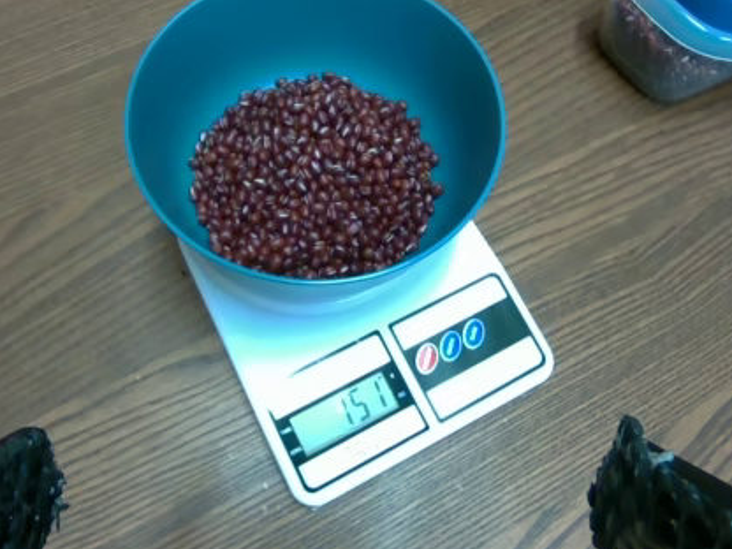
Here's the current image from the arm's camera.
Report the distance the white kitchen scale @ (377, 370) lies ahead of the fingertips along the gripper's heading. Looking down the gripper's axis, the fingertips are behind the white kitchen scale by 16.7 centimetres.
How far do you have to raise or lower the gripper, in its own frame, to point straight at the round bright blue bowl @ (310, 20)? The gripper's vertical error to the round bright blue bowl @ (310, 20), expressed in its own frame, is 5.3 centimetres up.
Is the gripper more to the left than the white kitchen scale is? yep
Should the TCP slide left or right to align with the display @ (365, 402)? With the gripper as reference, the display @ (365, 402) sits to the right.
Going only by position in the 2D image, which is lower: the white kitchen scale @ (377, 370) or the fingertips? In the 2D image, the fingertips appear lower than the white kitchen scale @ (377, 370).
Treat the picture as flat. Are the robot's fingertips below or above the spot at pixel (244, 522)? The robot's fingertips appear above the spot at pixel (244, 522) in the picture.
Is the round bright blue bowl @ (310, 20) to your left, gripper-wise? yep
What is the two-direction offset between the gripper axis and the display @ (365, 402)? To line the gripper up with the display @ (365, 402) in its own frame, it should move 1.4 centimetres right and 11.8 centimetres down.
